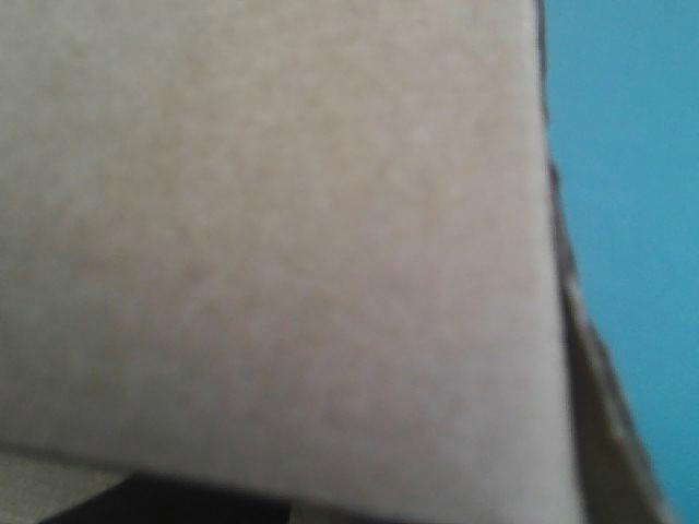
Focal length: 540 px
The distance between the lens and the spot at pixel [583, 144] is 10.6 inches.
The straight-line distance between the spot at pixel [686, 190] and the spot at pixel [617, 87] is 2.4 inches.
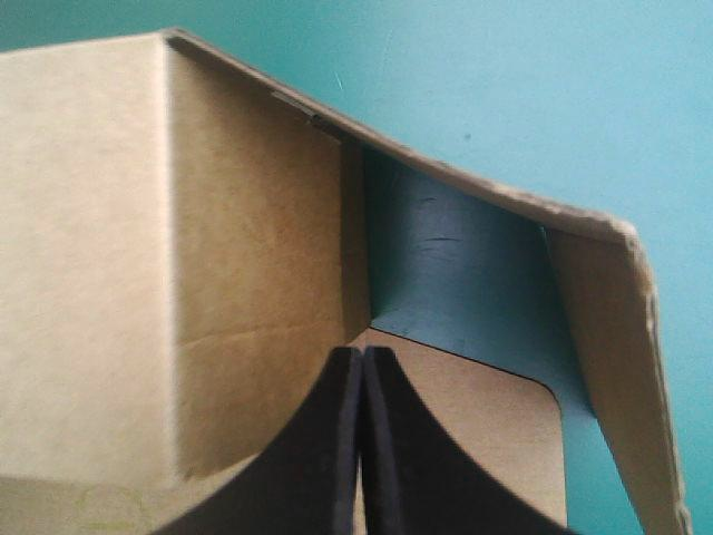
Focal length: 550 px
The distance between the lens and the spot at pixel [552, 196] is 10.8 inches.
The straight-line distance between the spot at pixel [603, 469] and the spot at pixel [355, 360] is 8.7 inches.
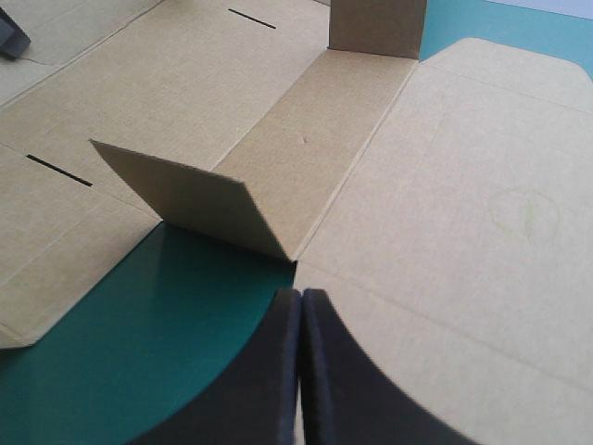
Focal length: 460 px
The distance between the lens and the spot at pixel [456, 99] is 17.0 inches.
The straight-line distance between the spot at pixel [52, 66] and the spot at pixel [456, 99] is 16.4 inches.
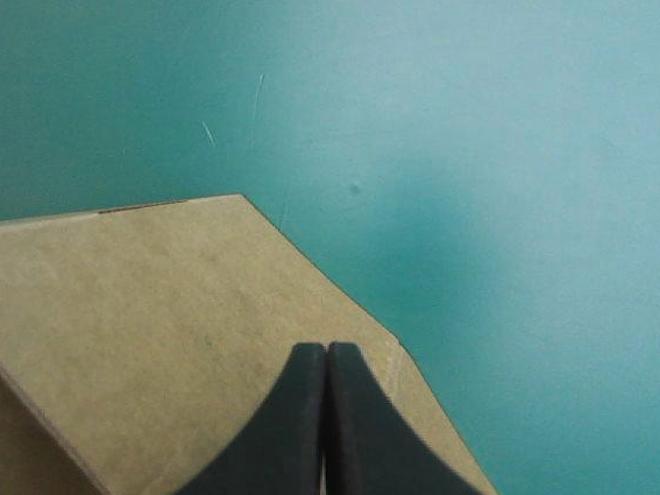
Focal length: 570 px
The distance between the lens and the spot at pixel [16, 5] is 11.1 inches.
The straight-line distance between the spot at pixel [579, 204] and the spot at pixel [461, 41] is 3.4 inches.
